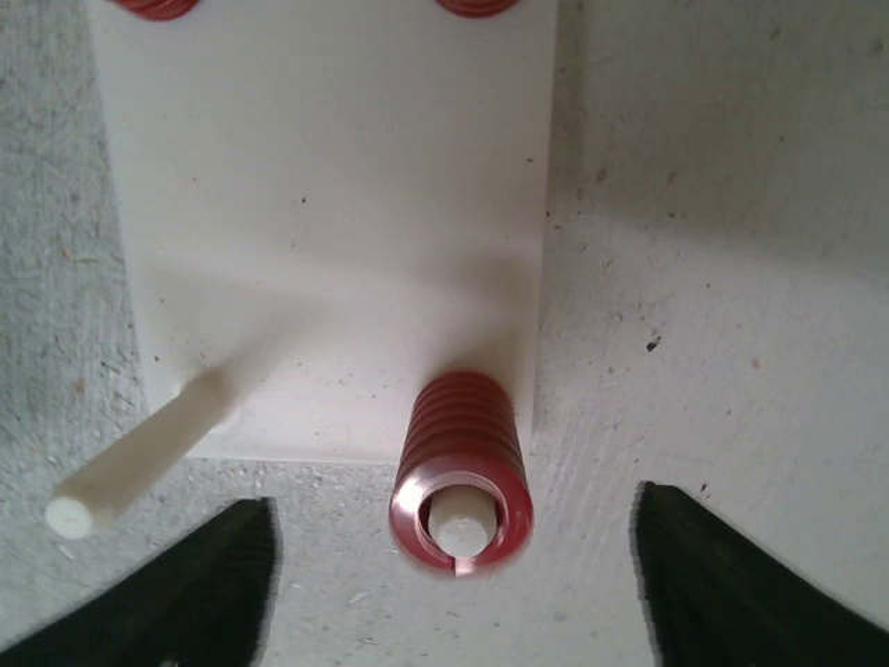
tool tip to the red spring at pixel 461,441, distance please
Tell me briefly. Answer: 2.4 centimeters.
